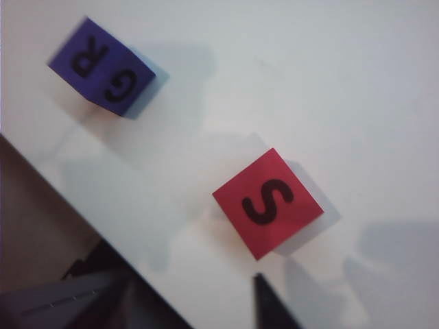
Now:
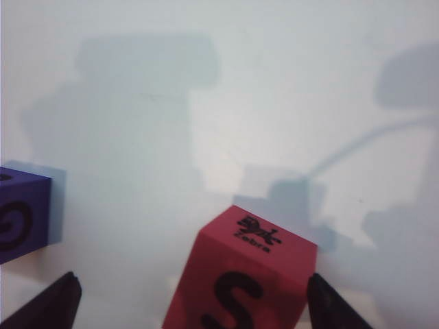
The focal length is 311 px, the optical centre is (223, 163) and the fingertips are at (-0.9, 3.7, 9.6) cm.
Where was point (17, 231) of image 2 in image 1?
[121, 92]
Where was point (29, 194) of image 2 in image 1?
[140, 73]
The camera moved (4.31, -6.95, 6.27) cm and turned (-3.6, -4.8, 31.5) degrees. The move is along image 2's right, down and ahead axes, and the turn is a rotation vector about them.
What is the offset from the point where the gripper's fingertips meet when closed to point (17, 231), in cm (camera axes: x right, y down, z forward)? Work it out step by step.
Match in image 1: (121, 92)
Lens distortion: small
With the camera's turn undone = (121, 92) rotated by (3.6, 4.8, -31.5) degrees = (120, 131)
Parallax in x = 120 - 17 = 103 px
Pixels from centre = 120 - 223 = -103 px
Depth = (focal length × move right - pixels from centre × move ahead) / parallax = (311 × 4.31 - (-103) × 6.27) / 103 = (1340.41 - (-645.81)) / 103 = 1986.22 / 103 = 19.3 cm
Right of the camera = (x - centre x) × depth / focal length = (17 - 223) × 19.3 / 311 = -12.8 cm
Down from the camera = (y - centre y) × depth / focal length = (231 - 163) × 19.3 / 311 = 4.2 cm
From the fingertips = (right, down, depth) - fingertips = (-12.8, 4.2, 19.3) - (-0.9, 3.7, 9.6) = (-11.9, 0.5, 9.7) cm
Between the fingers? no
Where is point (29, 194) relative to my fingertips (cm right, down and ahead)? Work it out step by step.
Match in image 1: (140, 73)
Lens distortion: small
With the camera's turn undone = (140, 73) rotated by (3.6, 4.8, -31.5) degrees = (126, 105)
Parallax in x = 126 - 29 = 97 px
Pixels from centre = 126 - 223 = -97 px
Depth = (focal length × move right - pixels from centre × move ahead) / parallax = (311 × 4.31 - (-97) × 6.27) / 97 = (1340.41 - (-608.19)) / 97 = 1948.6 / 97 = 20.1 cm
Right of the camera = (x - centre x) × depth / focal length = (29 - 223) × 20.1 / 311 = -12.5 cm
Down from the camera = (y - centre y) × depth / focal length = (194 - 163) × 20.1 / 311 = 2.0 cm
From the fingertips = (right, down, depth) - fingertips = (-12.5, 2.0, 20.1) - (-0.9, 3.7, 9.6) = (-11.6, -1.7, 10.5) cm
Between the fingers? no
